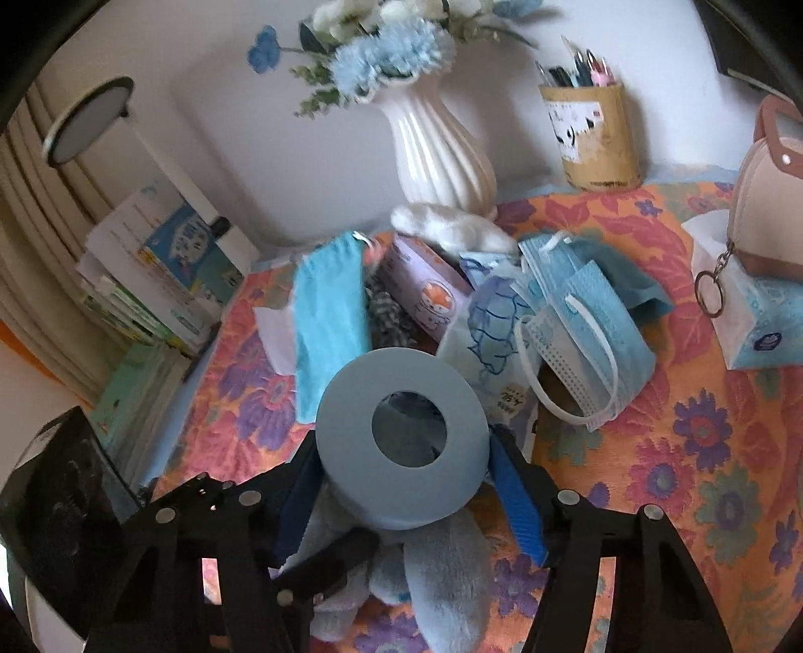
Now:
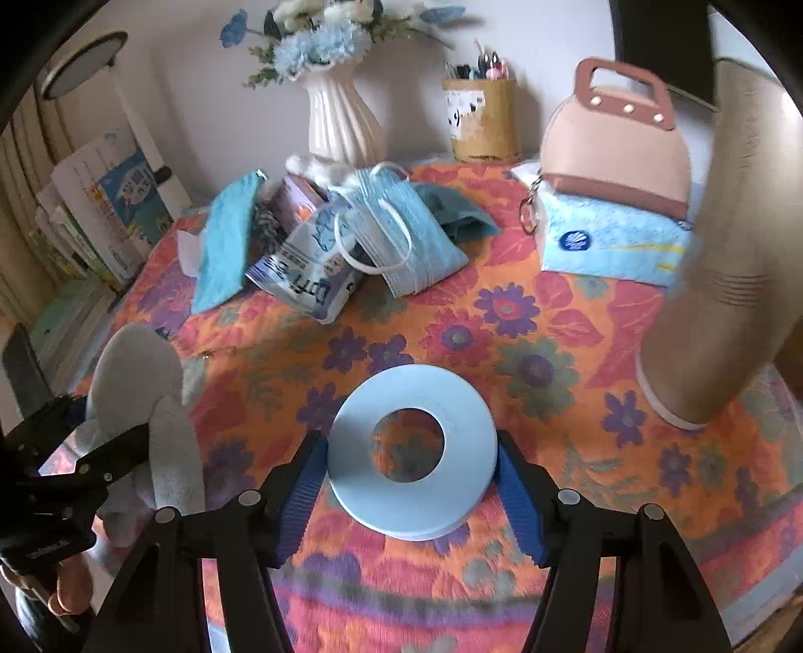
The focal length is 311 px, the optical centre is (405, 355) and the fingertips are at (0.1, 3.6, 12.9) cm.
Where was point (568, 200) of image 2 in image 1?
[768, 293]
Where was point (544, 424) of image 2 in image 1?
[731, 568]
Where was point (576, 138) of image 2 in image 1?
[771, 208]
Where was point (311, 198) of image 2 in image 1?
[442, 272]
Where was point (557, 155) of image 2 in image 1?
[755, 230]
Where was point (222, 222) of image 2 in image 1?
[319, 307]
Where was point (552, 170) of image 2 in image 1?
[750, 248]
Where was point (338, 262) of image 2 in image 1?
[518, 397]
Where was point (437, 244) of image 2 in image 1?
[638, 356]
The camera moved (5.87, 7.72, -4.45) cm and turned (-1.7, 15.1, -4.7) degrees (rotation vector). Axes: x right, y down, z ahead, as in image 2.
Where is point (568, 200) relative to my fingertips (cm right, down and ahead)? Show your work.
In image 1: (768, 293)
Lens distortion: too large to triangulate
Estimated depth ≈ 15.6 cm
Right of the camera ≈ 10.1 cm
Down from the camera ≈ -9.6 cm
From the fingertips = (right, down, depth) - fingertips = (10.1, -9.6, 15.6) - (0.1, 3.6, 12.9) = (10.0, -13.2, 2.7) cm
Between the fingers? no
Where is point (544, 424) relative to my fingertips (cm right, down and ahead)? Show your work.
In image 1: (731, 568)
Lens distortion: too large to triangulate
Estimated depth ≈ 13.7 cm
Right of the camera ≈ 6.7 cm
Down from the camera ≈ 3.3 cm
From the fingertips = (right, down, depth) - fingertips = (6.7, 3.3, 13.7) - (0.1, 3.6, 12.9) = (6.6, -0.3, 0.8) cm
Between the fingers? no
